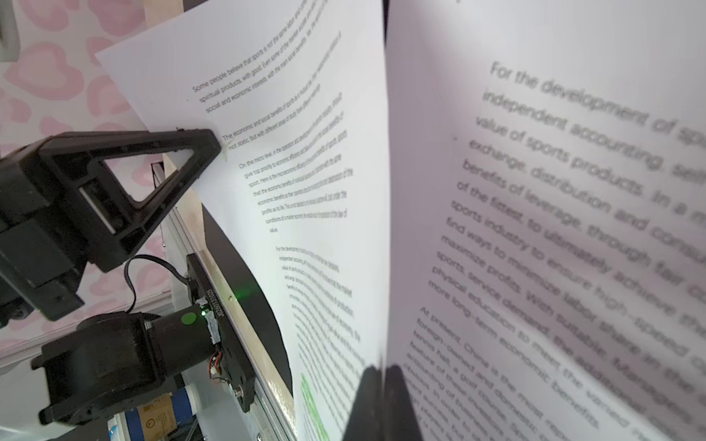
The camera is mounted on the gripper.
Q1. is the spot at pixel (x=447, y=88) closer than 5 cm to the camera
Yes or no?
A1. No

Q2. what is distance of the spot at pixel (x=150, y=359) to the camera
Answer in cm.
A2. 38.8

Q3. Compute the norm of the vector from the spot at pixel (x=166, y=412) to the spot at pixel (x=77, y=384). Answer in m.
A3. 0.520

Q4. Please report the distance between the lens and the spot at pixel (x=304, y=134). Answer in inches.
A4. 6.3

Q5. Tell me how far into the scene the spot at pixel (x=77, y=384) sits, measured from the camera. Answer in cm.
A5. 34.5

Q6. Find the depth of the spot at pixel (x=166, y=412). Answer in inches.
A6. 31.1

